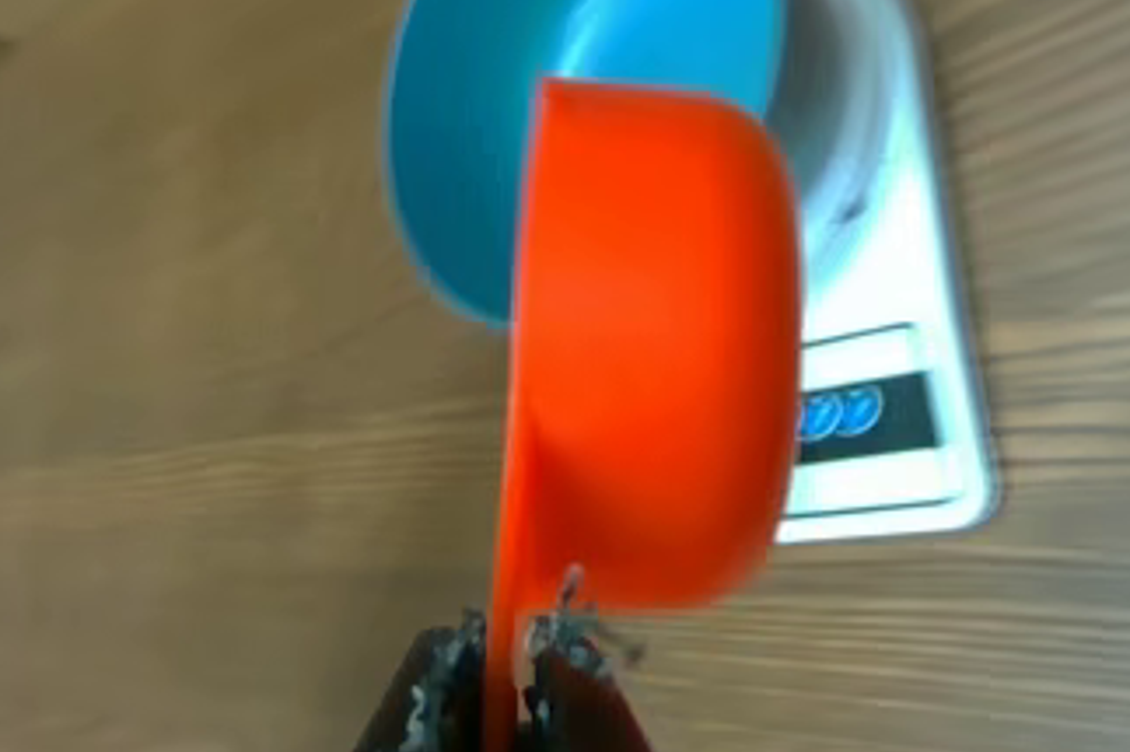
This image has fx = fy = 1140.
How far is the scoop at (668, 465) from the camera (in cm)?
10.6
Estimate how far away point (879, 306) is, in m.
0.351
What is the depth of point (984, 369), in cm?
34.8
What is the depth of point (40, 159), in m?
0.897
